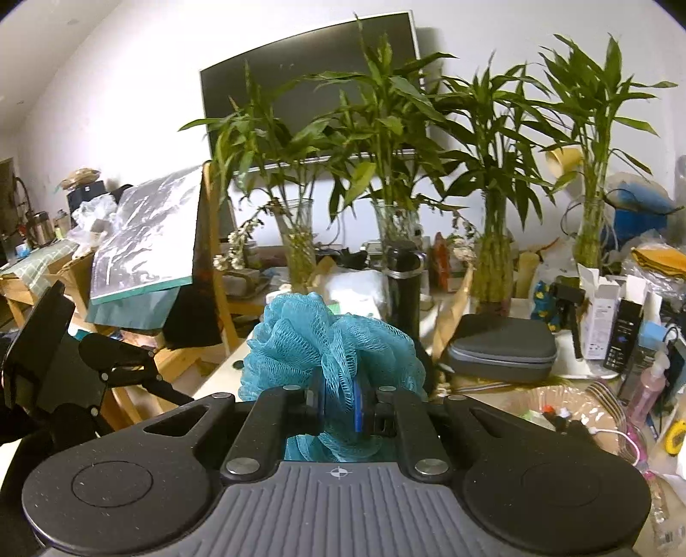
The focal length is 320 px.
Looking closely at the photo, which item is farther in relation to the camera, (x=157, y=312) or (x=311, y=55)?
(x=311, y=55)

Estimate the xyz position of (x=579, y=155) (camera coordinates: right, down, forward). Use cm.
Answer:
(81.8, -48.2, 78.4)

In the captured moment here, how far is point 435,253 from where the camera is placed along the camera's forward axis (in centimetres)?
101.0

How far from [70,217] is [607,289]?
250.0 cm

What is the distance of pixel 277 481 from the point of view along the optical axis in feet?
0.169

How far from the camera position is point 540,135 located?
33.35 inches

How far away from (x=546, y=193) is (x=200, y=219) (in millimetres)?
914

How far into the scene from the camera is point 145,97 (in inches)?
49.11

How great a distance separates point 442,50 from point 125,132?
170.7cm

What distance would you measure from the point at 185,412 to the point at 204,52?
163.6cm

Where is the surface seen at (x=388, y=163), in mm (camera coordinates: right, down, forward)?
(94, -259, 576)

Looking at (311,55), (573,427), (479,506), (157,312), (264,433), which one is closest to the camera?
(479,506)

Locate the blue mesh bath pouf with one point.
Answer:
(330, 356)

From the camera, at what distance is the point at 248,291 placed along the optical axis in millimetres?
1204

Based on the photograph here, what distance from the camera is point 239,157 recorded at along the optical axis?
66.5cm

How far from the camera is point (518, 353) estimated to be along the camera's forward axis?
19.19 inches

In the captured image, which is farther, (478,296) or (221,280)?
(221,280)

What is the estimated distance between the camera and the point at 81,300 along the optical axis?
88.5 centimetres
